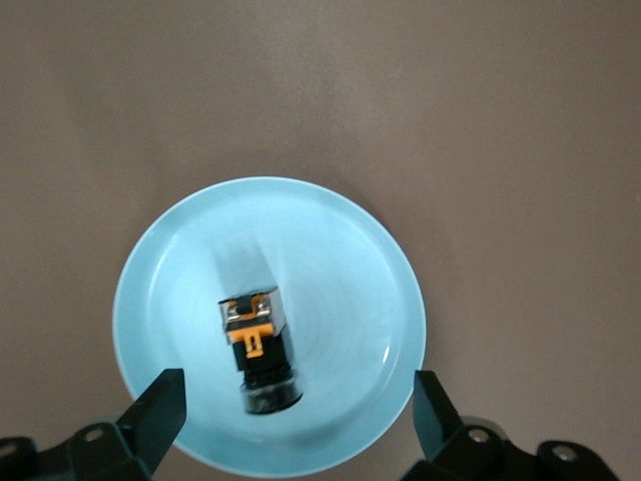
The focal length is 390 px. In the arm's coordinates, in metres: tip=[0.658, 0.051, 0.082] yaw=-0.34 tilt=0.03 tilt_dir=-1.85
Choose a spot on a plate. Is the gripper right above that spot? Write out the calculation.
Plate: at (352, 271)
Where the gripper would land: (307, 328)
Gap right in the picture ≈ 0.030 m
Gap up in the picture ≈ 0.036 m
Picture right, in the arm's axes = (cos(yaw), sin(yaw)) = (cos(-0.34), sin(-0.34)) = (0.943, -0.333)
Picture up, in the arm's axes = (-sin(yaw), cos(yaw)) = (0.333, 0.943)
Move = gap right · picture right + gap up · picture up = 0.030 · (0.943, -0.333) + 0.036 · (0.333, 0.943) = (0.040, 0.024) m
New position = tip + move = (0.658, 0.051) + (0.040, 0.024) = (0.698, 0.075) m
Distance to move = √(0.040² + 0.024²) = 0.047 m
Lined up (within 0.02 m)? 0.047 ≥ 0.02, so no
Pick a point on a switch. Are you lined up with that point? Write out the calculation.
Switch: at (255, 341)
Where the gripper would land: (307, 328)
Gap right in the picture ≈ -0.026 m
Gap up in the picture ≈ 0.005 m, after correcting for the viewing angle (in raw pixels, the point is below the landing spot)
Picture right, in the arm's axes = (cos(yaw), sin(yaw)) = (cos(-0.34), sin(-0.34)) = (0.943, -0.333)
Picture up, in the arm's axes = (-sin(yaw), cos(yaw)) = (0.333, 0.943)
Move = gap right · picture right + gap up · picture up = -0.026 · (0.943, -0.333) + 0.005 · (0.333, 0.943) = (-0.023, 0.013) m
New position = tip + move = (0.658, 0.051) + (-0.023, 0.013) = (0.635, 0.064) m
Distance to move = √((-0.023)² + 0.013²) = 0.026 m
Lined up (within 0.02 m)? 0.026 ≥ 0.02, so no
